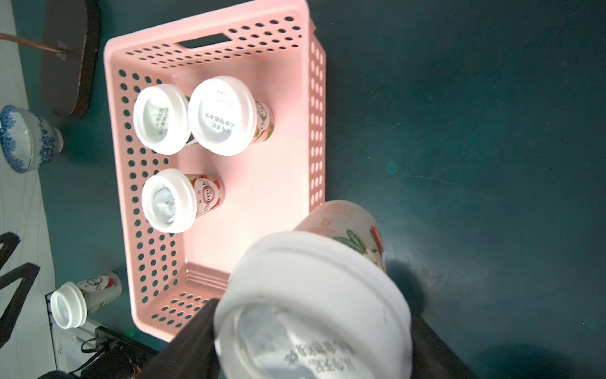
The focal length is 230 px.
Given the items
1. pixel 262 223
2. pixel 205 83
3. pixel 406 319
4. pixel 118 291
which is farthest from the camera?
pixel 118 291

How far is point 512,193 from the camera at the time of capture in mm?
216

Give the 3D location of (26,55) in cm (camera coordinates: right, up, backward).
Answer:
(-59.2, 26.6, -47.5)

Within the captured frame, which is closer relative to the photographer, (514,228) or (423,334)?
(423,334)

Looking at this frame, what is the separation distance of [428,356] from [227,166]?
303 millimetres

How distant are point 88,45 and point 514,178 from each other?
614 millimetres

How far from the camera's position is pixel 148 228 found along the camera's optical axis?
0.315 metres

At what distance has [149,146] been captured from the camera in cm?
25.6

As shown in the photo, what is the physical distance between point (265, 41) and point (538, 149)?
269mm

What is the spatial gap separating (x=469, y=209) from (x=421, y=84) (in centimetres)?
12.5

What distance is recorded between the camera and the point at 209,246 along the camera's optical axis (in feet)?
1.163

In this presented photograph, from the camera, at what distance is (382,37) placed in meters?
0.235

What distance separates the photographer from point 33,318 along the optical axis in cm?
57.7

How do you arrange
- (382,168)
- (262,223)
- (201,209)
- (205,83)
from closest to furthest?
(205,83), (382,168), (201,209), (262,223)

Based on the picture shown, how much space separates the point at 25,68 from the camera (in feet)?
1.575

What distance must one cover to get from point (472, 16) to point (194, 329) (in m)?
0.298

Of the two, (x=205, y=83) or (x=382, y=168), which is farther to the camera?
(x=382, y=168)

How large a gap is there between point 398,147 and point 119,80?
33.2 centimetres

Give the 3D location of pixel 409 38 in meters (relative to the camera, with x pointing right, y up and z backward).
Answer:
(0.105, 0.140, -0.227)

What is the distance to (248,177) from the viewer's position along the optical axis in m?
0.314

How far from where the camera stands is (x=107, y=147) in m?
0.418

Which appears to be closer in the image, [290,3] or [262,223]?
[290,3]

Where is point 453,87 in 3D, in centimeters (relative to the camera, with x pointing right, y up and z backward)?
(14.4, 9.1, -22.0)
